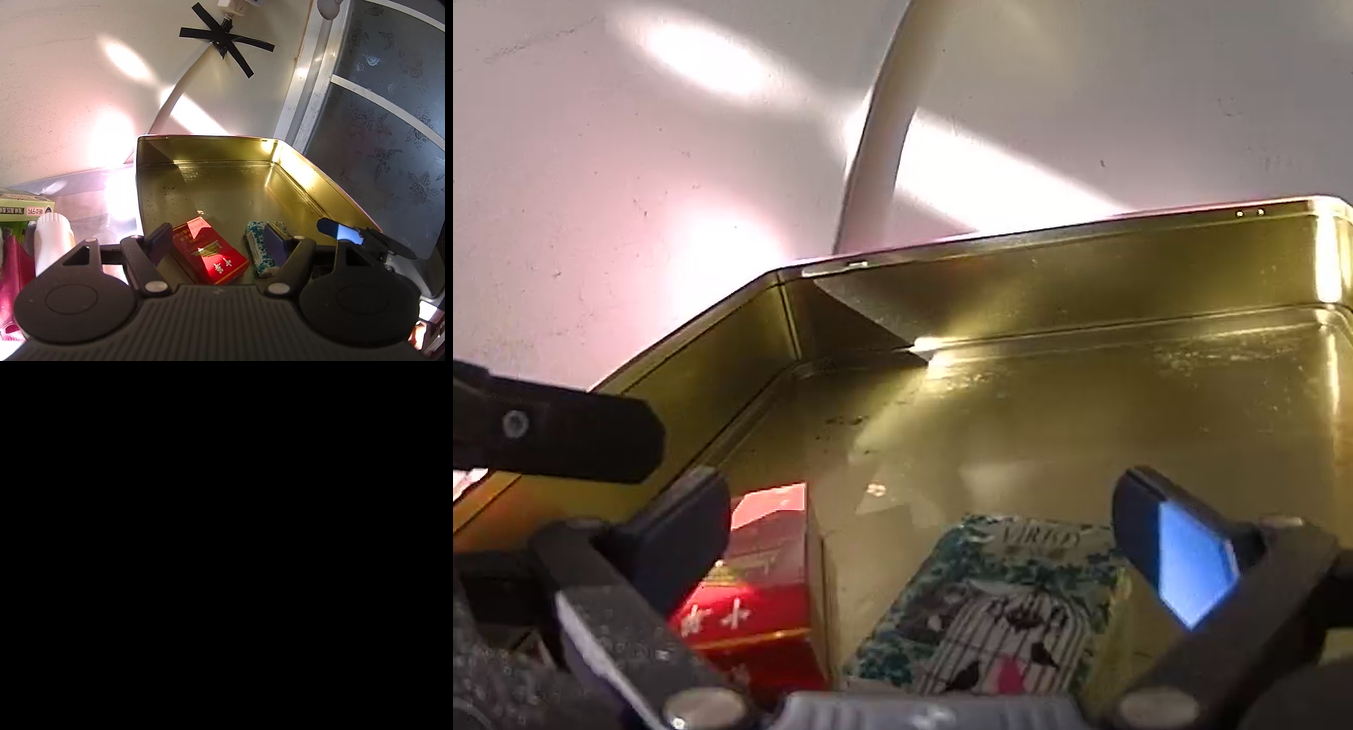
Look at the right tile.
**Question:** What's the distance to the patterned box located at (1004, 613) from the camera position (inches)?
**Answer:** 7.5 in.

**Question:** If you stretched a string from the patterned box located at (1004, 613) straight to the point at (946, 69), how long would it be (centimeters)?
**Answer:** 32.2 cm.

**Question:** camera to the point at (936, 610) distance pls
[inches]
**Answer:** 7.8 in.

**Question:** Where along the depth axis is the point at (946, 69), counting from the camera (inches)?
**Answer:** 16.2 in.

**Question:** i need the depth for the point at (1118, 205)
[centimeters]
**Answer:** 44.3 cm.

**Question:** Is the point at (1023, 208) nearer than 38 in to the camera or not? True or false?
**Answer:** True.

